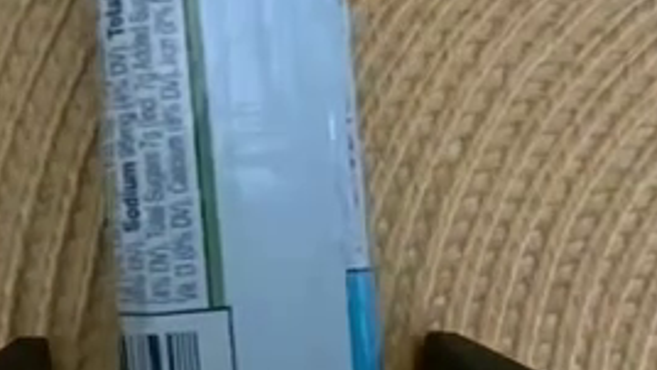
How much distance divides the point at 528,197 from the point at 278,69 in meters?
0.049

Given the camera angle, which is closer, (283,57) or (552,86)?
(283,57)

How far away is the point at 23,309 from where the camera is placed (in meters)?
0.102

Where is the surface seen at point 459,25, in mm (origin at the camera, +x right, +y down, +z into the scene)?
(18, -23, 122)

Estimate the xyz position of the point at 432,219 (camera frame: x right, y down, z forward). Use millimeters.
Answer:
(14, 5, 119)

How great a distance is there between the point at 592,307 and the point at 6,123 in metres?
0.088

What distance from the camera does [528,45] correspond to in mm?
125

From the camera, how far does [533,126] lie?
0.407ft

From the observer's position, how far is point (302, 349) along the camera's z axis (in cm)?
8.7

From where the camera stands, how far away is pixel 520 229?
0.400ft

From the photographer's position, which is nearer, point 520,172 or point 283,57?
point 283,57

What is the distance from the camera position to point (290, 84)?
0.294ft

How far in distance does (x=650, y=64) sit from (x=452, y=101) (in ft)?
0.101

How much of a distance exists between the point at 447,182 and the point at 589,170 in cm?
2.1

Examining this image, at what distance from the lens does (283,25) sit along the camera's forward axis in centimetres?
9.0

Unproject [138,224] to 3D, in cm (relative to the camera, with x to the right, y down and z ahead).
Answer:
(-2.1, 0.4, 8.5)

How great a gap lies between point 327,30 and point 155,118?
22 mm

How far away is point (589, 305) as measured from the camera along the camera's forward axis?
0.123 metres

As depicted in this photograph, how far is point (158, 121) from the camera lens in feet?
0.279
